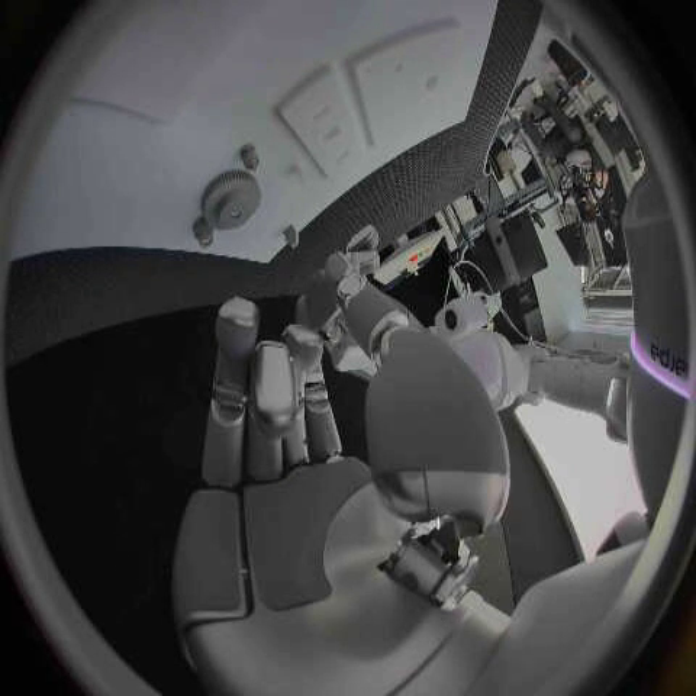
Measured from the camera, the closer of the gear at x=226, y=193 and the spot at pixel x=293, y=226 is the gear at x=226, y=193.
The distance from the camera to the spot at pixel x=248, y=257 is 26.8 cm.
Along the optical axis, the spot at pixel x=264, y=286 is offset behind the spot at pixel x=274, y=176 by 23.5 cm.
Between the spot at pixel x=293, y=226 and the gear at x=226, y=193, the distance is 13.6 cm.
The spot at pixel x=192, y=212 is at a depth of 13.8 cm.
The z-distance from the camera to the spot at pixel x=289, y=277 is 43.7 cm.
